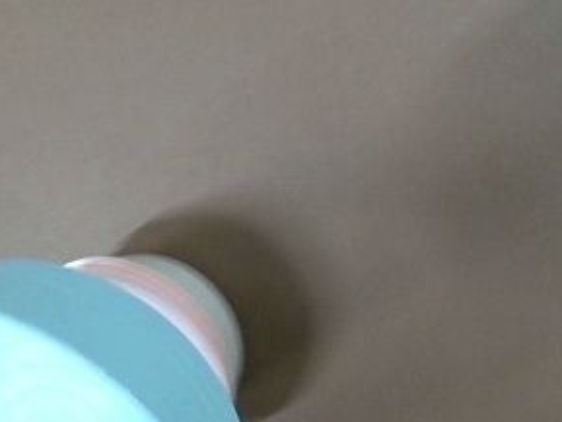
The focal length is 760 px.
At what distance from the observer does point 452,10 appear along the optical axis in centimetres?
32.0

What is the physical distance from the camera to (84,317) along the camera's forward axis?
137 millimetres

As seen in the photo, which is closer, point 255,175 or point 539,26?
point 539,26

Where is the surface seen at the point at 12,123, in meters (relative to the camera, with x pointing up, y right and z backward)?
(0.045, -0.139, -0.395)

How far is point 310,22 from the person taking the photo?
33.9 centimetres

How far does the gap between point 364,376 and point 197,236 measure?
0.358ft

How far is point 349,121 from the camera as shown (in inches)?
13.55

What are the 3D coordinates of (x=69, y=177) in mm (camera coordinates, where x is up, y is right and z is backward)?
(17, -110, -394)

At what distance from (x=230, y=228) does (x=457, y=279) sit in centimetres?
11.3

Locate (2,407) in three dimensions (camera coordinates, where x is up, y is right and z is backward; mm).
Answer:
(-49, -69, -184)

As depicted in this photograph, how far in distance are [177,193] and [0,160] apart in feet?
0.334

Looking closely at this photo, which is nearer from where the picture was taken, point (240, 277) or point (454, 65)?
point (454, 65)

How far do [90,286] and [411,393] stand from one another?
25.0 centimetres

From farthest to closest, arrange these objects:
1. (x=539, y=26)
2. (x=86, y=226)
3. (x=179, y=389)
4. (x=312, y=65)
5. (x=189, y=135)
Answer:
(x=86, y=226) > (x=189, y=135) > (x=312, y=65) > (x=539, y=26) > (x=179, y=389)

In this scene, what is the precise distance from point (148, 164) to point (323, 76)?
3.92 inches

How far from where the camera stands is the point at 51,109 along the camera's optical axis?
387mm

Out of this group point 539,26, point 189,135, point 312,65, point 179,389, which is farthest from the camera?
point 189,135

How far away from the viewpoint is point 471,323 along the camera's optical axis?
1.141 feet

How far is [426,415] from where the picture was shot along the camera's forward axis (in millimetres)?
365

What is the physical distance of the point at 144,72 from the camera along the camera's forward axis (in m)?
0.369

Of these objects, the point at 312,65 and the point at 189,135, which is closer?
the point at 312,65

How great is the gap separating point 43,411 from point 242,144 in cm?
20.1

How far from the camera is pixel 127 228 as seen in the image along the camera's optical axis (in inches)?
15.35
